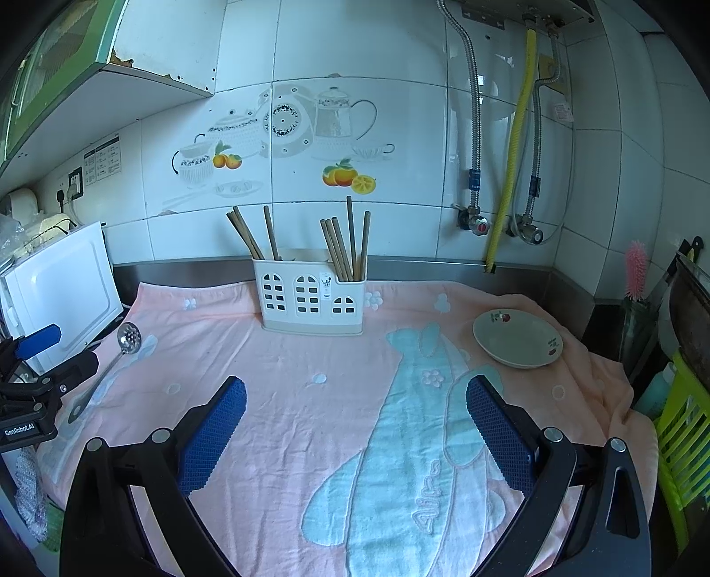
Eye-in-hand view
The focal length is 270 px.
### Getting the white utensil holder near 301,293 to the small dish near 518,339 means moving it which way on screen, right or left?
right

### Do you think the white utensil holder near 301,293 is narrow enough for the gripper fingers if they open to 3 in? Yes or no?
No.

